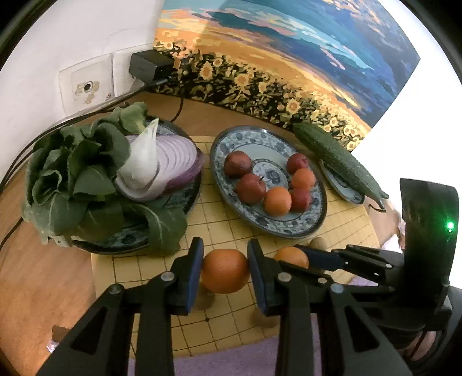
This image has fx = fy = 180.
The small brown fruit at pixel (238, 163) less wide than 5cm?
yes
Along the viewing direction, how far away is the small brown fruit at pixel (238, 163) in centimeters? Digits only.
19
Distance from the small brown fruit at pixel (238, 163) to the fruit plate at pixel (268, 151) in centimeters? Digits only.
10
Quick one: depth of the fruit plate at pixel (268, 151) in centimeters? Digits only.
26
